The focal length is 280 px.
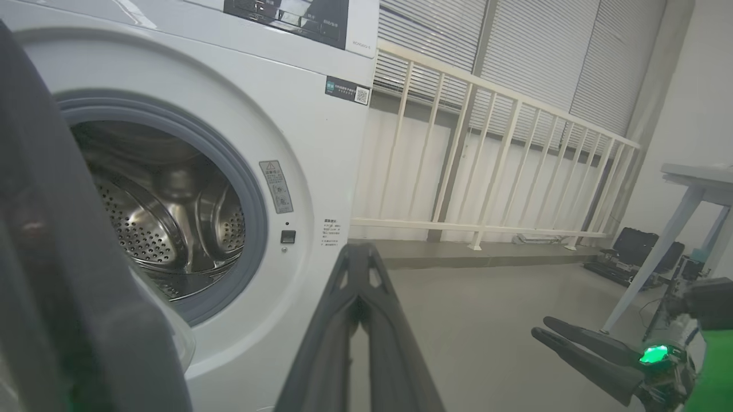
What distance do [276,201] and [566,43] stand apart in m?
2.245

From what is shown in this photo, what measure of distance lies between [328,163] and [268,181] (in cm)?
9.2

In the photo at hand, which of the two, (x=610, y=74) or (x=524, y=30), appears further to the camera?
(x=610, y=74)

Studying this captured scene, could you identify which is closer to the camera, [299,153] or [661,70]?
[299,153]

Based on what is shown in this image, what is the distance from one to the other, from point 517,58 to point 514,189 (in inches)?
31.68

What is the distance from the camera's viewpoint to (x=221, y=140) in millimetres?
369

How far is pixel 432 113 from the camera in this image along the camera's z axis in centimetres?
149.9

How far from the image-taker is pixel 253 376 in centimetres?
47.6

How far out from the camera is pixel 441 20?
4.669 ft

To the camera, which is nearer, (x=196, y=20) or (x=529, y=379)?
(x=196, y=20)

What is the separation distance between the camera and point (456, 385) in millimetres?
829

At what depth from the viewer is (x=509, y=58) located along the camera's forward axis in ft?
5.369

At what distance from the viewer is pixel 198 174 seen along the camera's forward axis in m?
0.666

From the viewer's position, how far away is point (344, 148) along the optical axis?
1.372 feet

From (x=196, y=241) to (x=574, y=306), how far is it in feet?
5.668

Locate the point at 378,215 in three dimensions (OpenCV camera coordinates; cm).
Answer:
(7.0, -4.2, 159.5)

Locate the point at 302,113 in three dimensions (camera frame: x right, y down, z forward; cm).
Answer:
(-8.7, -14.9, 37.9)

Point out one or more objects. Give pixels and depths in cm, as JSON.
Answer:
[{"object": "white railing", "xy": [487, 172], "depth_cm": 176.5}, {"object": "table leg", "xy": [658, 252], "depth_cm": 101.6}]
